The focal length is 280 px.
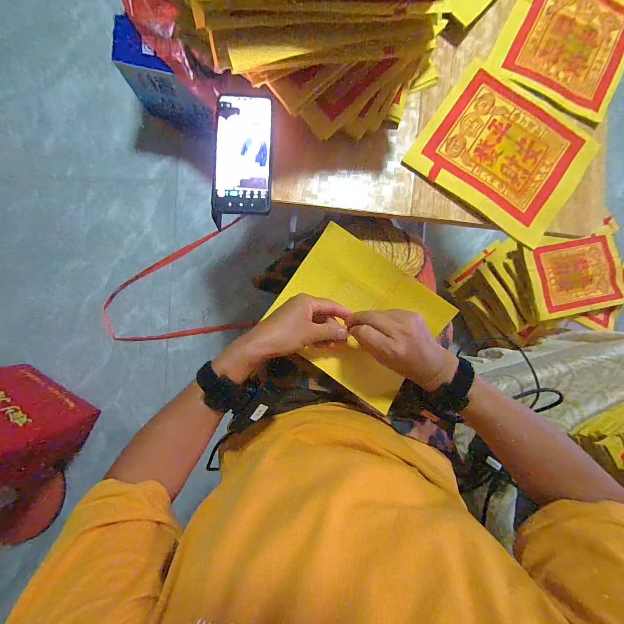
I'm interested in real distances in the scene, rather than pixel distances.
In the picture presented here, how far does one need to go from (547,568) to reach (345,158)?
1.601 ft

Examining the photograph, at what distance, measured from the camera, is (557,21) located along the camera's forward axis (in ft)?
1.316

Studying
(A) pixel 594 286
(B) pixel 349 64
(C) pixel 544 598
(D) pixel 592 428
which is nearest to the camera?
(C) pixel 544 598

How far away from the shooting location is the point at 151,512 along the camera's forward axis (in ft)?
0.879

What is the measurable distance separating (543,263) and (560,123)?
1.131 ft

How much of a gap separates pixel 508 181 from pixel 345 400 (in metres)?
0.385

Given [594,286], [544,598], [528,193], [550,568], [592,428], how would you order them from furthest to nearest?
[594,286], [592,428], [528,193], [550,568], [544,598]

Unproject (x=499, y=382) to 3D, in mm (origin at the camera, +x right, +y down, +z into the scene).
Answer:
(331, 125, 500)

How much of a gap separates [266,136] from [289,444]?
1.308ft

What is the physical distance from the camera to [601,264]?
2.137ft

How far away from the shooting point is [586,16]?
40.7 centimetres

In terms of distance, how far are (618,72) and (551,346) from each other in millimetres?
517

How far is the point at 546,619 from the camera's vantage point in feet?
0.661

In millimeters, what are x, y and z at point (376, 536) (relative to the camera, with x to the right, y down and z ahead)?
(55, 191, 242)

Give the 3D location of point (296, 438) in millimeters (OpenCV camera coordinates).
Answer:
(-19, 157, 354)

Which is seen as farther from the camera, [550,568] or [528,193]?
[528,193]

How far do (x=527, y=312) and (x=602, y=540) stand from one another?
0.550m

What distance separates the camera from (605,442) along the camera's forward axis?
41.3 centimetres

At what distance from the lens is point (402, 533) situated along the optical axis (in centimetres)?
24.7

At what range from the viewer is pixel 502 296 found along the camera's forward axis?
71.3 centimetres

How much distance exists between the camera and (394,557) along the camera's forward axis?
231mm

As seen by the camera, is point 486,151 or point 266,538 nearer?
point 266,538
